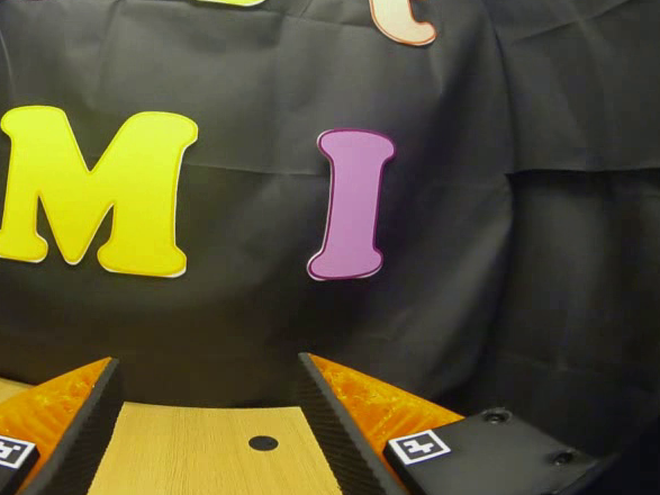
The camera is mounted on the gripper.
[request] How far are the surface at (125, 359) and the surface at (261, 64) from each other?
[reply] About 67.7 centimetres
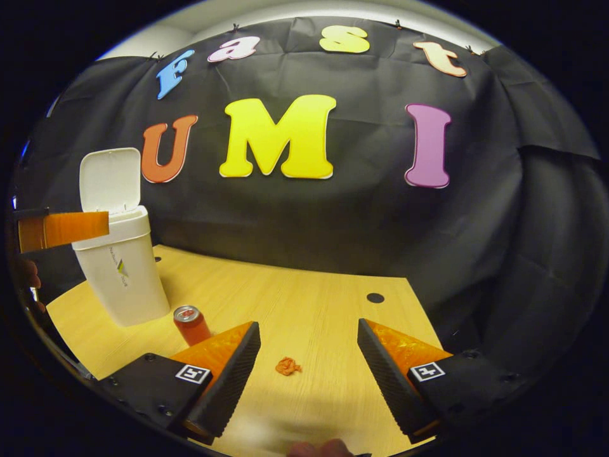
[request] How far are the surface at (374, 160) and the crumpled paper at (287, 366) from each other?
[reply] About 61.2 centimetres
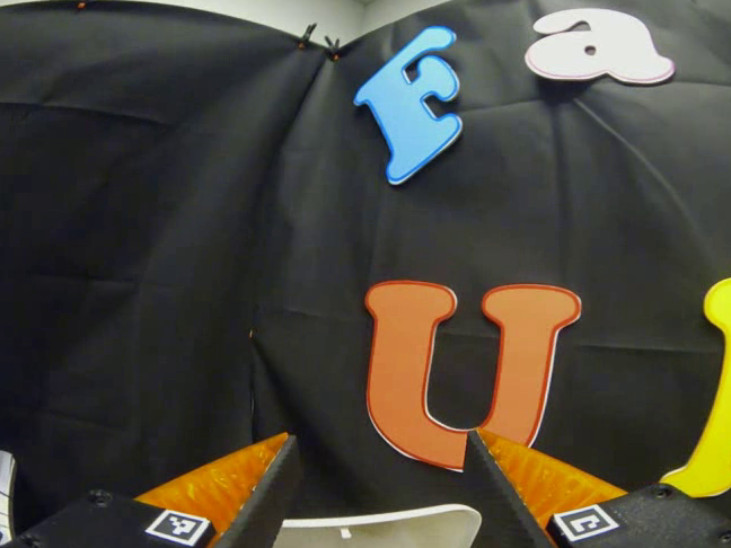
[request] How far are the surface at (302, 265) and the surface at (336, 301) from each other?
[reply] About 10.2 centimetres
